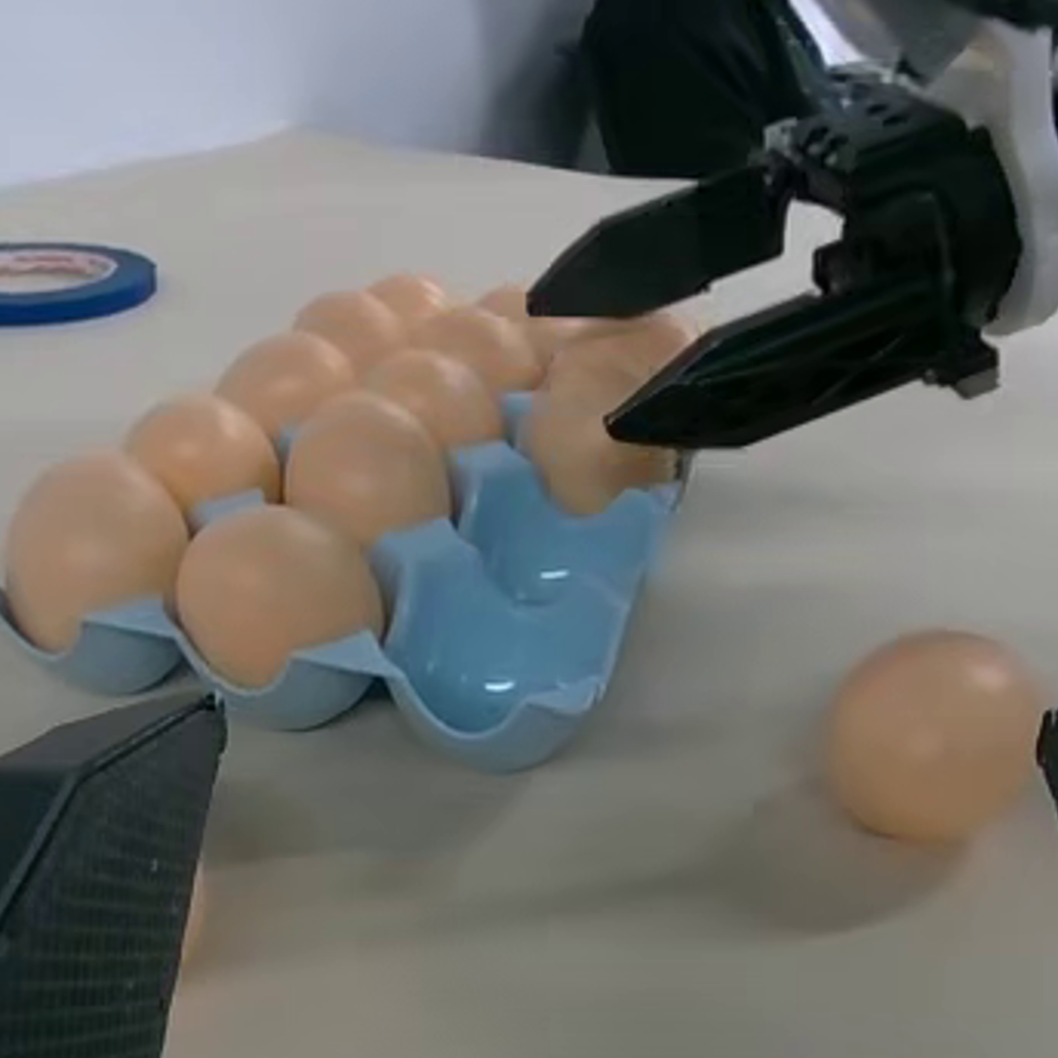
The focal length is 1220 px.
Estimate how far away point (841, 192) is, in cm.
28.3
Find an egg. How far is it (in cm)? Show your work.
Location: (96, 539)
Edges: (8, 588), (167, 495)
Size in the image = sqrt((167 - 8)^2 + (588 - 495)^2) = 184 px
Physical size ≈ 4.0 cm
Depth = focal length * physical size / size in the image = 1220 * 4.0 / 184 = 26.5 cm
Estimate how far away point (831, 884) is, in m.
0.236
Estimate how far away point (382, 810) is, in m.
0.257
